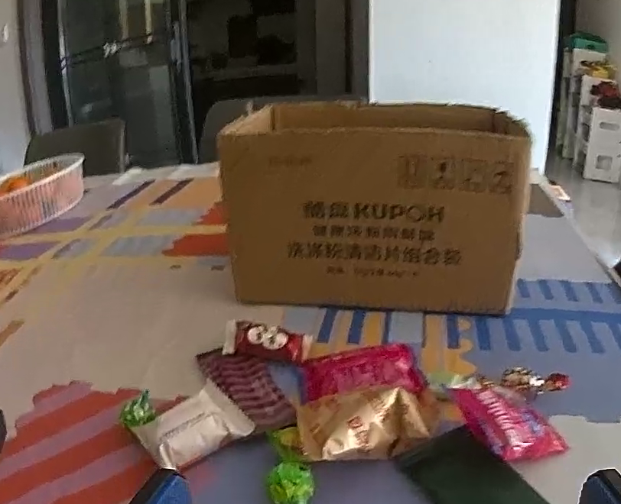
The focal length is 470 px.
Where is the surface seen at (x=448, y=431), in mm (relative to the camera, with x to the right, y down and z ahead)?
(79, 104, 250)

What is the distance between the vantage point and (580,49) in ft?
11.145

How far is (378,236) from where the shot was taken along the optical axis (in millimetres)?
355

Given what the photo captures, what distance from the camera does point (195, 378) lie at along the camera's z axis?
1.082 ft

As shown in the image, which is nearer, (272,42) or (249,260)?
(249,260)

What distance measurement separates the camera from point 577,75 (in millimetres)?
3420

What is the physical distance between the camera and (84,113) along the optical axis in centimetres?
197.2

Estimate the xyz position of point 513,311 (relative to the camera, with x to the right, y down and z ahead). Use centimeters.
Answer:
(17.2, 4.8, 37.2)

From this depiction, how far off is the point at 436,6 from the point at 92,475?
60.34 inches

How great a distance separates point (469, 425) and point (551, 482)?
5.9 centimetres

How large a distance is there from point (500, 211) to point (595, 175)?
3629 mm

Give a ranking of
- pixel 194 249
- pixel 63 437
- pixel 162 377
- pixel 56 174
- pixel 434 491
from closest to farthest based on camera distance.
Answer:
pixel 434 491
pixel 63 437
pixel 162 377
pixel 194 249
pixel 56 174

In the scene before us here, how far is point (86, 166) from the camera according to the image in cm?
103.6

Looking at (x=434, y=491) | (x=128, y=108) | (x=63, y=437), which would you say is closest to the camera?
(x=434, y=491)

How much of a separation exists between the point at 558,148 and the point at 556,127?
0.664 feet

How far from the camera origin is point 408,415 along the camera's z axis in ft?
0.749

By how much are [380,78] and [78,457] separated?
57.80 inches

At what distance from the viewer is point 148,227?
628 millimetres

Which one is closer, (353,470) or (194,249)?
(353,470)

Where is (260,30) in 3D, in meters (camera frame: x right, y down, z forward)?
(-0.468, -1.847, 3.614)

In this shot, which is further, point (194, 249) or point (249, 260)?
point (194, 249)

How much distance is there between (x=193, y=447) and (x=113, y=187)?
29.14 inches

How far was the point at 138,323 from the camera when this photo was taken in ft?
1.329
